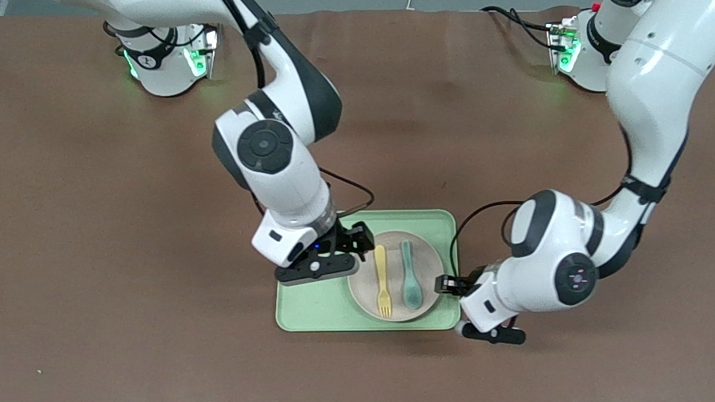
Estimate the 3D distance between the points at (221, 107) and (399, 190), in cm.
48.9
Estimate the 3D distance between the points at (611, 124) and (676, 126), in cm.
61.2
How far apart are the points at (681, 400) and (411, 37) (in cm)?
102.7
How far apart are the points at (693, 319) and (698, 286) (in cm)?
7.6
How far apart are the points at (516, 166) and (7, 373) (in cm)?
116.7
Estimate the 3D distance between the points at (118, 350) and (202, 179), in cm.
41.6
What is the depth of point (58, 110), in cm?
129.5
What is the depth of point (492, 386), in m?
1.041
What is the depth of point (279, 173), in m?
0.622
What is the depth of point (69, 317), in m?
1.111
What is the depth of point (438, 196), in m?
1.191
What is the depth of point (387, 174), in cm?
121.8
